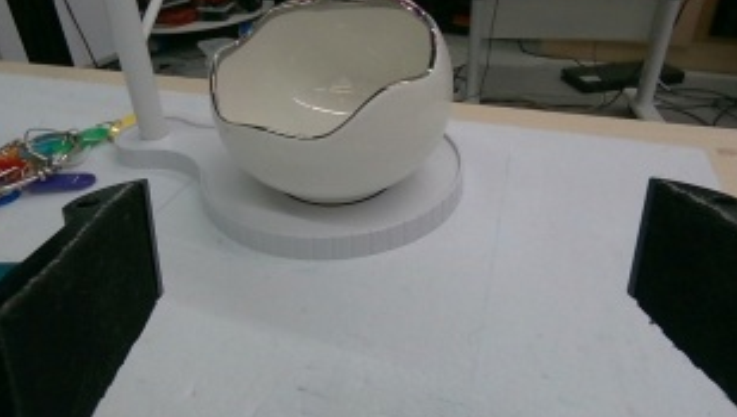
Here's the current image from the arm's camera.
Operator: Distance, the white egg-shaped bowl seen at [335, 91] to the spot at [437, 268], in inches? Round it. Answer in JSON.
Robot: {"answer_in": 5}
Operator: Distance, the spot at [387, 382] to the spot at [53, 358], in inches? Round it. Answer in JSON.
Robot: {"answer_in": 6}
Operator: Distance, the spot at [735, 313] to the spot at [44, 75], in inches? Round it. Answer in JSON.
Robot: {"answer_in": 26}
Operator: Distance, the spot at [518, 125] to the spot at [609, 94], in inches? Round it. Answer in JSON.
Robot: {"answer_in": 71}
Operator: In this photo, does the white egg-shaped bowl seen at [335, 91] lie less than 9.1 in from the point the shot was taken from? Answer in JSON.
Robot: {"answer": false}
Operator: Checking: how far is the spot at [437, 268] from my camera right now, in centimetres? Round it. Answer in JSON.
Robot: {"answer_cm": 27}
